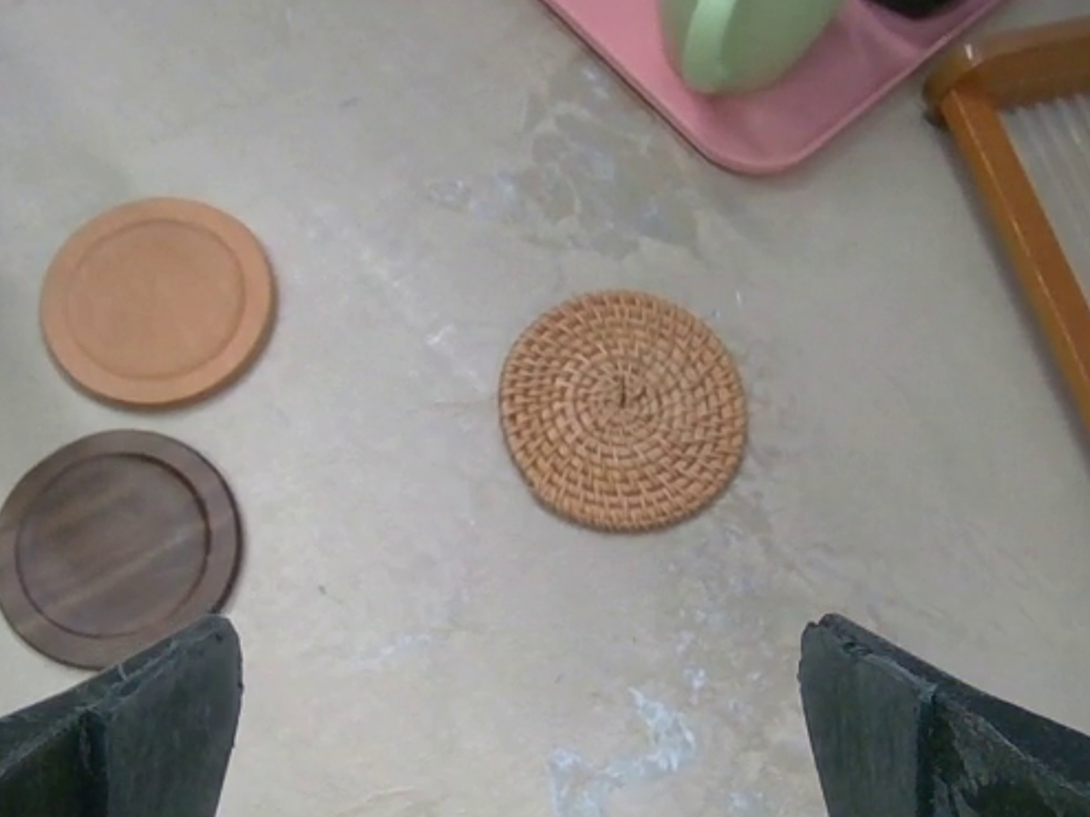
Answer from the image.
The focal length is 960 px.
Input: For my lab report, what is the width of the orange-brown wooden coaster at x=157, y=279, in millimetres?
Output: around 89 millimetres
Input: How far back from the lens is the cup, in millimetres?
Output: around 355 millimetres
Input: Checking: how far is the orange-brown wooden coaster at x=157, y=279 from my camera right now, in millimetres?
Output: around 378 millimetres
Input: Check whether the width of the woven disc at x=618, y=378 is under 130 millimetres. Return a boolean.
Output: true
